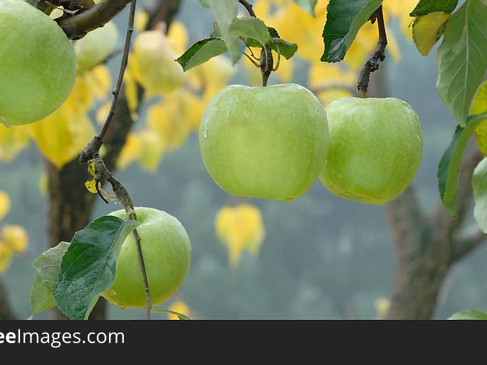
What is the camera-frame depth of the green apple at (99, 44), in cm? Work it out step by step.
Edge pixels: (76, 60), (118, 33)
Real size parallel to the image plane ≈ 4.4 cm
Size in pixels = sqrt((118 - 76)^2 + (60 - 33)^2) = 50 px
Focal length ≈ 2920 px
Depth = focal length * real size / size in pixels = 2920 * 4.4 / 50 = 257.0 cm
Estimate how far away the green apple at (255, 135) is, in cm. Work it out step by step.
Edge pixels: (199, 142), (328, 142)
Real size parallel to the image plane ≈ 7.6 cm
Size in pixels = 328 - 199 = 129 px
Depth = focal length * real size / size in pixels = 2920 * 7.6 / 129 = 172.0 cm
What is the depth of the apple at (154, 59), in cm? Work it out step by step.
Edge pixels: (156, 30), (156, 95)
Real size parallel to the image plane ≈ 6.1 cm
Size in pixels = 95 - 30 = 65 px
Depth = focal length * real size / size in pixels = 2920 * 6.1 / 65 = 274.0 cm
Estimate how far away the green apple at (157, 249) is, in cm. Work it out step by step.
Edge pixels: (162, 210), (126, 308)
Real size parallel to the image plane ≈ 6.2 cm
Size in pixels = sqrt((162 - 126)^2 + (308 - 210)^2) = 104 px
Depth = focal length * real size / size in pixels = 2920 * 6.2 / 104 = 174.1 cm
